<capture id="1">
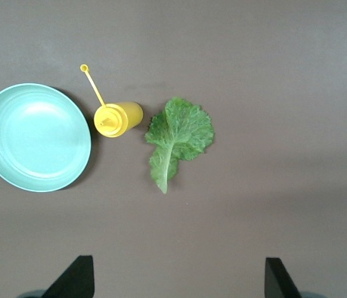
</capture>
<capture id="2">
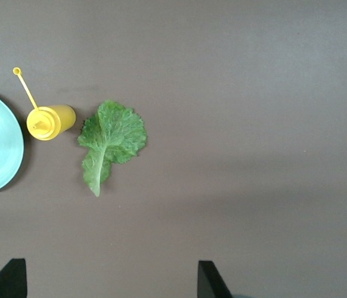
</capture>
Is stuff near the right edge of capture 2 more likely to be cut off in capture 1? yes
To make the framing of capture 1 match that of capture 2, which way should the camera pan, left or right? right
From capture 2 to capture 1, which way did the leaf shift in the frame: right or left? right
